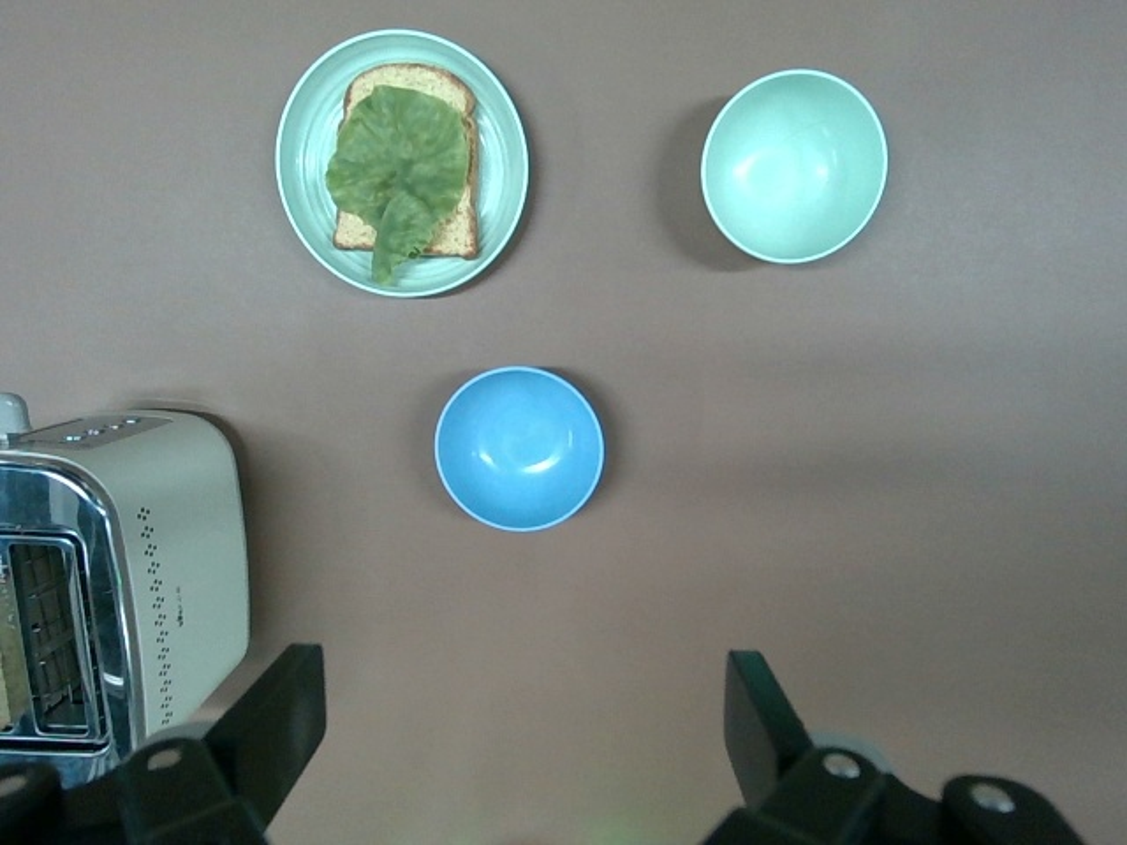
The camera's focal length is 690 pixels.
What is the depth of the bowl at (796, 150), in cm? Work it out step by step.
True size ≈ 13.6 cm
Opposite edges: (794, 69), (794, 263)
Size in pixels = 263 − 69 = 194 px
Depth = focal length × true size / size in pixels = 690 × 13.6 / 194 = 48.4 cm
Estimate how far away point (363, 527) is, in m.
0.620
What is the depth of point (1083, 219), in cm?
54.7
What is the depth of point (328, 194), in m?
0.548
